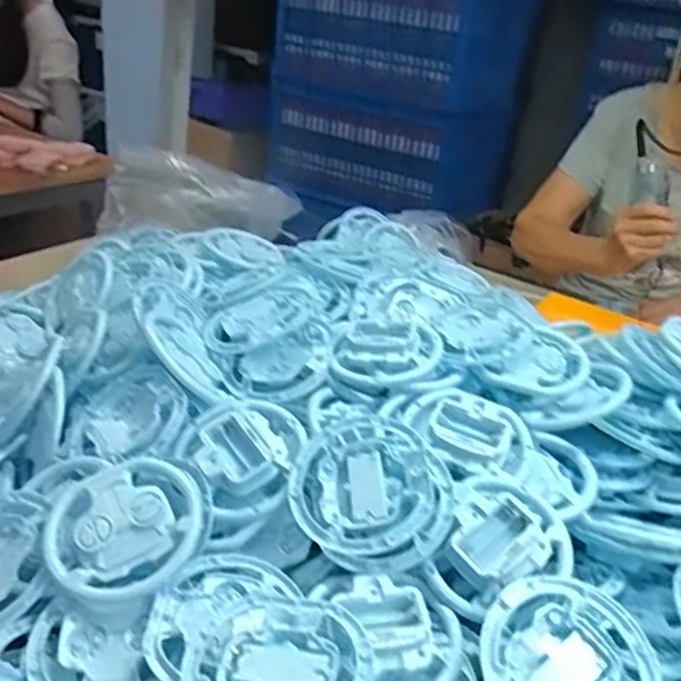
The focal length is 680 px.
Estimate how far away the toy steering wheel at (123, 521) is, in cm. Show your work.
Edges: (43, 531), (205, 531)
Physical size: about 11.3 cm
Size in pixels = 205 - 43 = 162 px
Distance from the camera = focal length * physical size / size in pixels = 680 * 11.3 / 162 = 47.4 cm
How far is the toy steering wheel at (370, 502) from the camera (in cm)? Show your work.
Edges: (287, 492), (453, 492)
Physical size: about 11.9 cm
Size in pixels = 453 - 287 = 166 px
Distance from the camera = focal length * physical size / size in pixels = 680 * 11.9 / 166 = 48.7 cm
